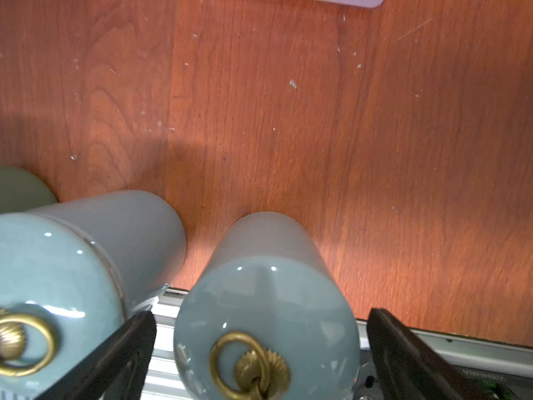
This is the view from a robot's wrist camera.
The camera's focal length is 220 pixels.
**Question:** Suppose the blue canister at pixel (57, 256) and a cup placed at the exact middle of the image trade positions. Which way does the blue canister at pixel (57, 256) travel, right or left? Return JSON.
**Answer:** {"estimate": "right"}

**Question:** Which side of the gripper, right or left, faces toward the blue canister at pixel (57, 256) in the camera image? Return JSON.
**Answer:** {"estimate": "left"}

